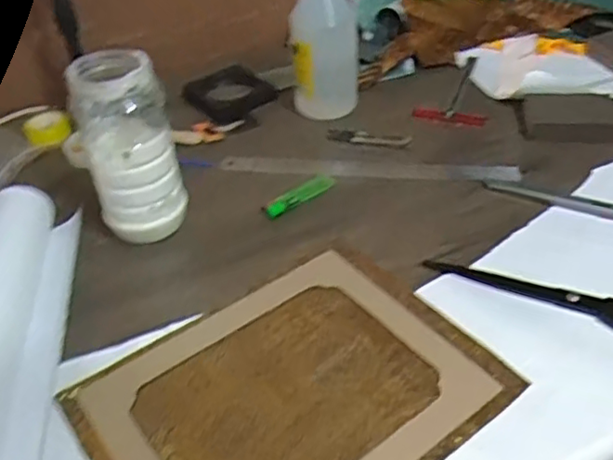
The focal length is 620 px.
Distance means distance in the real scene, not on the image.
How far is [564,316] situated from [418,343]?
0.408 ft

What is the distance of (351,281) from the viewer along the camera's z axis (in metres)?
0.551

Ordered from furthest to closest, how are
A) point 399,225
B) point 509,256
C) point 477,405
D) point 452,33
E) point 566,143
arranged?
point 452,33 → point 566,143 → point 399,225 → point 509,256 → point 477,405

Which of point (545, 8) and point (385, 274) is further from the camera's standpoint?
point (545, 8)

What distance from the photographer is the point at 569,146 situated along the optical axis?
2.255ft

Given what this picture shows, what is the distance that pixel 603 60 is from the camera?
83.2cm

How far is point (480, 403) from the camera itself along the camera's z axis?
44.9 centimetres

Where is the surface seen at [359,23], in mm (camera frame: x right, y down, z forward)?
(80, -308, 926)

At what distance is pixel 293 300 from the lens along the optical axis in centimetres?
53.8

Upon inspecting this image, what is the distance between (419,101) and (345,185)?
0.189 m

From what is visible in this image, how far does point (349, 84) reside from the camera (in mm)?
747

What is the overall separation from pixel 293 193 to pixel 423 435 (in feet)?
0.978

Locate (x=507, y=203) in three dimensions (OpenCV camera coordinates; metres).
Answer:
(0.202, -0.027, 0.624)

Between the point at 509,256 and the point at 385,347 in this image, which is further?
the point at 509,256

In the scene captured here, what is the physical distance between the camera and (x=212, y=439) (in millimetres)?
442

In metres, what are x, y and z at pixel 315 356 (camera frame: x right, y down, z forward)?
(0.007, 0.100, 0.493)

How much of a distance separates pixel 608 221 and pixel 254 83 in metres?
0.458

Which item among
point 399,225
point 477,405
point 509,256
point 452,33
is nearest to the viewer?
point 477,405

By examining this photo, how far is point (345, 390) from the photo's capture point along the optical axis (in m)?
0.466

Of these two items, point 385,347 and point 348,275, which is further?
point 348,275

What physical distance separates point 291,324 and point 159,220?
0.169 metres

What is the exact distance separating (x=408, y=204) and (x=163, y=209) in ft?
0.802

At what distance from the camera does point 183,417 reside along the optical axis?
0.455m
